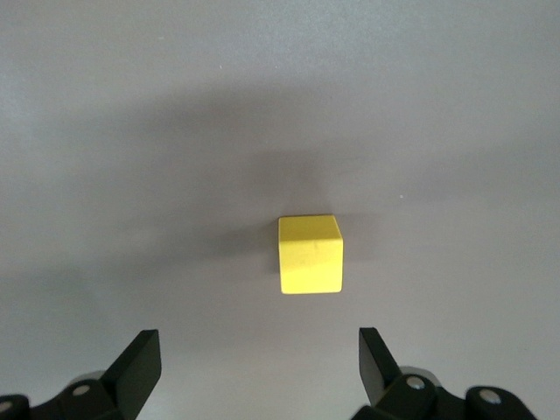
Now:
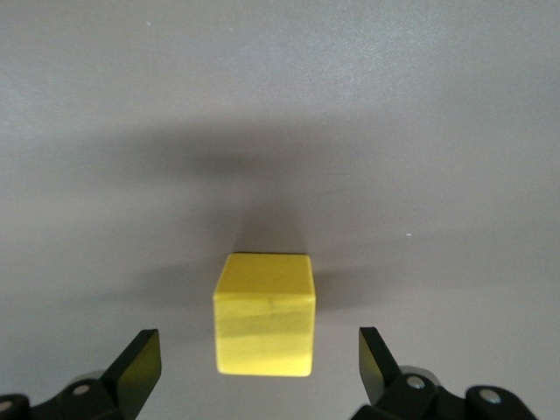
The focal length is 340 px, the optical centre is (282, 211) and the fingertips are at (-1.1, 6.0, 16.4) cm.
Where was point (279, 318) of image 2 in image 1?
[320, 255]
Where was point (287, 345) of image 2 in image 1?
[326, 272]
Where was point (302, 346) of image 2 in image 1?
[335, 271]
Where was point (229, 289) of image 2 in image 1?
[286, 239]
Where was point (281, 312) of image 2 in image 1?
[321, 251]
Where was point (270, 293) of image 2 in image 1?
[313, 239]
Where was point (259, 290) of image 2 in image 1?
[306, 238]
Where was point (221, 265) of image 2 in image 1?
[275, 225]
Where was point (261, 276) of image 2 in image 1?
[305, 230]
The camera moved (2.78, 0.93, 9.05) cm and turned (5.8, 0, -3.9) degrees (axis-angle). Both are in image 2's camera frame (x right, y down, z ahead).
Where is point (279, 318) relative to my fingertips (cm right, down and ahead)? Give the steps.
Same point in image 1: (320, 255)
Lens distortion: small
Corrected for the turn = (320, 255) rotated by (-5.8, 0, 3.9) degrees = (316, 293)
Shift in x = 316 − 279 = 37 px
Pixels from centre = 316 − 282 = 34 px
Depth = (focal length × move right − pixels from centre × move ahead) ÷ shift = (340 × 2.78 − 34 × 9.05) ÷ 37 = (945.2 − 307.7) ÷ 37 = 637.5 ÷ 37 = 17.2 cm
Right of the camera = (x − centre x) × depth ÷ focal length = (279 − 282) × 17.2 ÷ 340 = -0.2 cm
Down from the camera = (y − centre y) × depth ÷ focal length = (318 − 211) × 17.2 ÷ 340 = 5.4 cm
From the fingertips = (right, down, depth) − fingertips = (-0.2, 5.4, 17.2) − (-1.1, 6.0, 16.4) = (0.9, -0.6, 0.8) cm
Would the fingertips close on that exact spot? maybe
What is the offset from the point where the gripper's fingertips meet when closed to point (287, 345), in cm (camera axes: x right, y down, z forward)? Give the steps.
Same point in image 1: (326, 272)
Lens distortion: small
Corrected for the turn = (326, 272) rotated by (-5.8, 0, 3.9) degrees = (322, 311)
Shift in x = 322 − 287 = 35 px
Pixels from centre = 322 − 282 = 40 px
Depth = (focal length × move right − pixels from centre × move ahead) ÷ shift = (340 × 2.78 − 40 × 9.05) ÷ 35 = (945.2 − 362) ÷ 35 = 583.2 ÷ 35 = 16.7 cm
Right of the camera = (x − centre x) × depth ÷ focal length = (287 − 282) × 16.7 ÷ 340 = 0.2 cm
Down from the camera = (y − centre y) × depth ÷ focal length = (345 − 211) × 16.7 ÷ 340 = 6.6 cm
From the fingertips = (right, down, depth) − fingertips = (0.2, 6.6, 16.7) − (-1.1, 6.0, 16.4) = (1.3, 0.6, 0.3) cm
Would the fingertips close on that exact spot? yes
